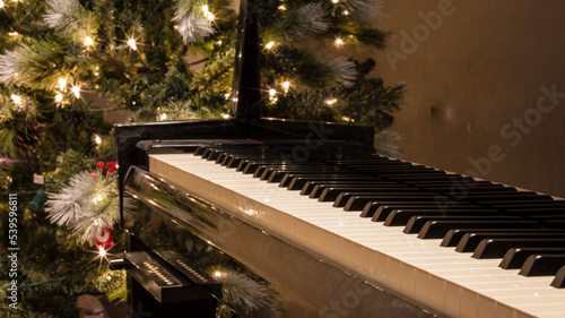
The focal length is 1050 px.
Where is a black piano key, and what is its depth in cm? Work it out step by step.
Pixel: (454, 222)
Edges: (405, 228), (537, 223)
Apparent size = √((537 − 405)² + (228 − 223)²) = 132 px
Real size ≈ 8.0 cm
Depth = focal length × real size ÷ apparent size = 1050 × 8.0 ÷ 132 = 63.6 cm
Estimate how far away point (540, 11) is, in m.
0.658
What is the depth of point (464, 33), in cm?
73.3
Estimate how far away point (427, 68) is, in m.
0.804
